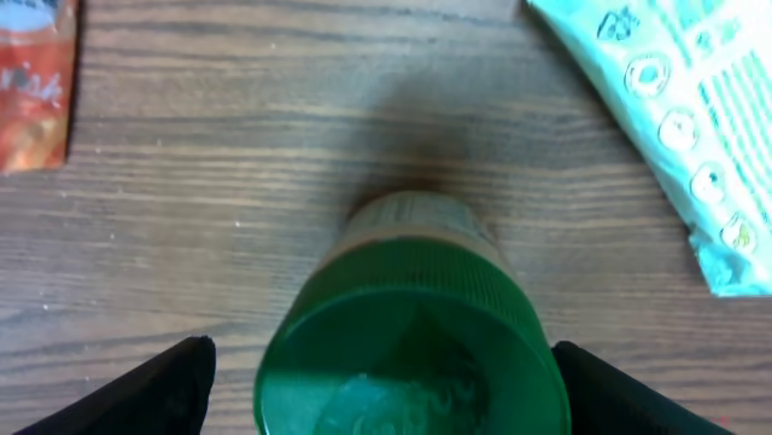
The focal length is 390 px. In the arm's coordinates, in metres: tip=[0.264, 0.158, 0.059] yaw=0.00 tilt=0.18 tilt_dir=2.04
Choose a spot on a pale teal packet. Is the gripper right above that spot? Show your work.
Pale teal packet: at (676, 121)
Where the gripper would land: (381, 359)
Gap right in the image ≈ 0.082 m
Gap up in the image ≈ 0.056 m
Image right, in the arm's axes = (cos(yaw), sin(yaw)) = (cos(0.00), sin(0.00)) = (1.000, 0.000)
Image up, in the arm's axes = (-sin(yaw), cos(yaw)) = (0.000, 1.000)
Move = gap right × image right + gap up × image up = 0.082 × (1.000, 0.000) + 0.056 × (0.000, 1.000) = (0.082, 0.056) m
New position = tip + move = (0.264, 0.158) + (0.082, 0.056) = (0.346, 0.214) m
Distance to move = √(0.082² + 0.056²) = 0.099 m
Lined up (within 0.02 m)? 0.099 ≥ 0.02, so no
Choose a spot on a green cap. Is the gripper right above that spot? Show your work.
Green cap: at (410, 351)
Where the gripper would land: (381, 359)
Gap right in the image ≈ 0.007 m
Gap up in the image ≈ 0.016 m
Image right, in the arm's axes = (cos(yaw), sin(yaw)) = (cos(0.00), sin(0.00)) = (1.000, 0.000)
Image up, in the arm's axes = (-sin(yaw), cos(yaw)) = (0.000, 1.000)
Move = gap right × image right + gap up × image up = 0.007 × (1.000, 0.000) + 0.016 × (0.000, 1.000) = (0.007, 0.016) m
New position = tip + move = (0.264, 0.158) + (0.007, 0.016) = (0.271, 0.174) m
Distance to move = √(0.007² + 0.016²) = 0.017 m
Lined up (within 0.02 m)? 0.017 < 0.02, so yes
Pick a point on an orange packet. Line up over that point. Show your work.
Orange packet: at (35, 83)
Where the gripper would land: (381, 359)
Gap right in the image ≈ -0.130 m
Gap up in the image ≈ 0.067 m
Image right, in the arm's axes = (cos(yaw), sin(yaw)) = (cos(0.00), sin(0.00)) = (1.000, 0.000)
Image up, in the arm's axes = (-sin(yaw), cos(yaw)) = (0.000, 1.000)
Move = gap right × image right + gap up × image up = -0.130 × (1.000, 0.000) + 0.067 × (0.000, 1.000) = (-0.130, 0.067) m
New position = tip + move = (0.264, 0.158) + (-0.130, 0.067) = (0.134, 0.225) m
Distance to move = √((-0.130)² + 0.067²) = 0.146 m
Lined up already (within 0.02 m)? 0.146 ≥ 0.02, so no
